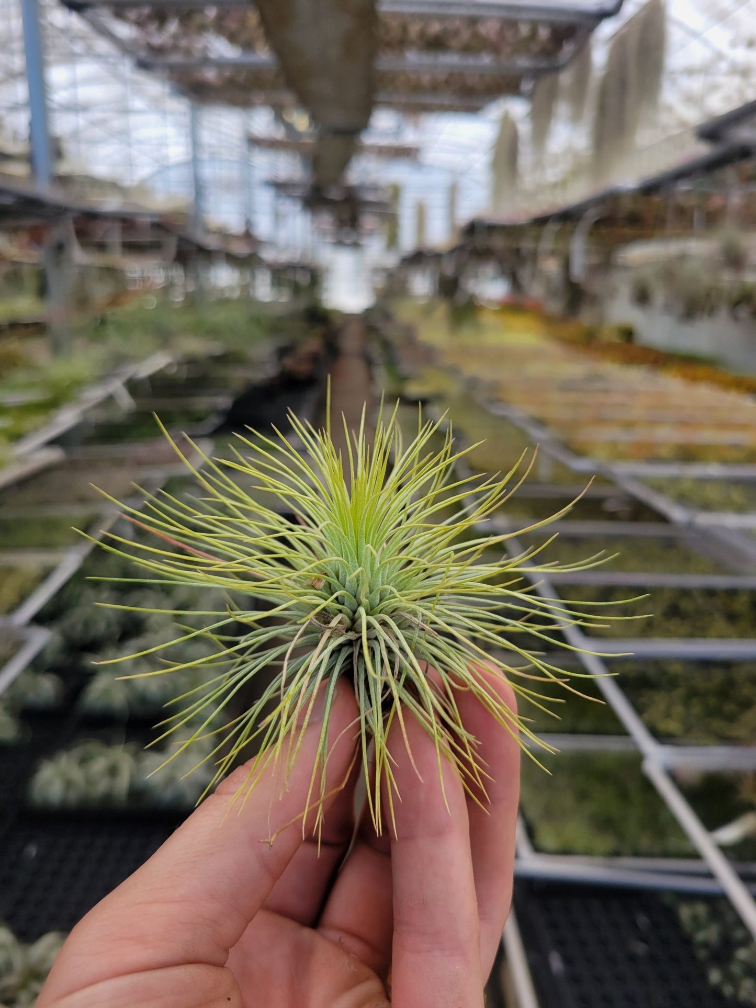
grip width for the hanging tillandsia @ [350, 597]	0.100 m
viewer distance to the hanging tillandsia @ [350, 597]	0.146 m
